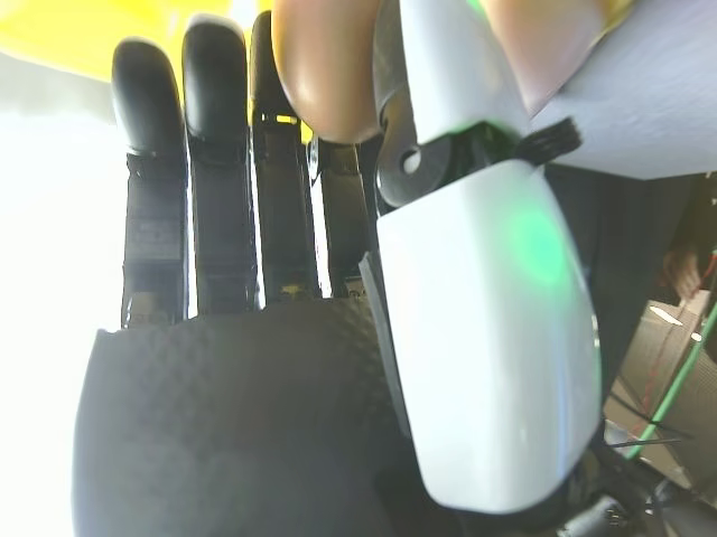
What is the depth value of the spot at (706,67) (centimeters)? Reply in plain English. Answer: Relative to the camera, the spot at (706,67) sits at a depth of 17.7cm.
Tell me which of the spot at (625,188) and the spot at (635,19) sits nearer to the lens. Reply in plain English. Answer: Between the spot at (635,19) and the spot at (625,188), the nearer to the camera turns out to be the spot at (635,19).
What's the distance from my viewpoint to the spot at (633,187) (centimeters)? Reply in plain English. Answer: The spot at (633,187) has a depth from the camera of 91.6cm.
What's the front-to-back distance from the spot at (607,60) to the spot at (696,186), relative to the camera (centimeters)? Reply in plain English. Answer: The extra depth of the spot at (696,186) over the spot at (607,60) is 70.9cm.
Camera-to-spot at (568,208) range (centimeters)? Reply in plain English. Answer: The spot at (568,208) sits 90.6cm from the camera.
